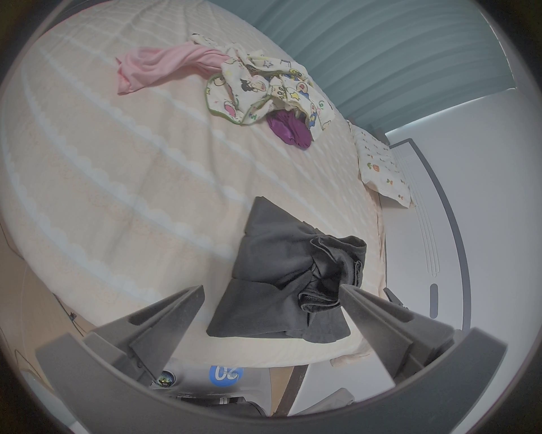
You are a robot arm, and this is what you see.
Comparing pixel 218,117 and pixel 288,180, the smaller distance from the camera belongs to pixel 218,117.
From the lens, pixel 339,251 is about 0.20 meters away.
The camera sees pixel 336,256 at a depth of 0.20 meters.
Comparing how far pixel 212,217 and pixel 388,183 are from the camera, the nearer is pixel 212,217.
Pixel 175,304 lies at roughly 0.06 meters from the camera.
